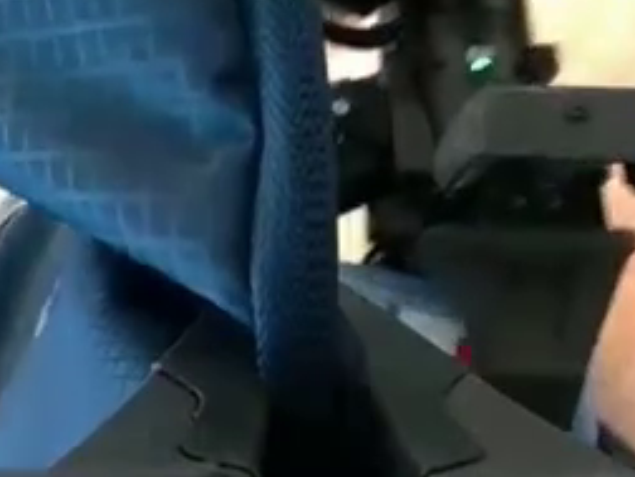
Between the surface at (275, 278) and the surface at (411, 137), the one that comes first in depth is the surface at (275, 278).
The front-to-back separation from the surface at (379, 427) back to the surface at (631, 369) is two hundred sixty-nine millimetres.
As far as I can tell, the surface at (212, 422) is sixty-five millimetres from the camera.
As the crow flies, the surface at (575, 364) to the surface at (212, 422) is one hundred eighty-eight millimetres.
The real-world distance between the surface at (379, 427) and the surface at (275, 278) is approximately seventeen millimetres.
The camera is separated from the surface at (600, 283) by two hundred thirty-six millimetres.
The distance between the lens and the surface at (575, 364) is two hundred thirty-five millimetres.
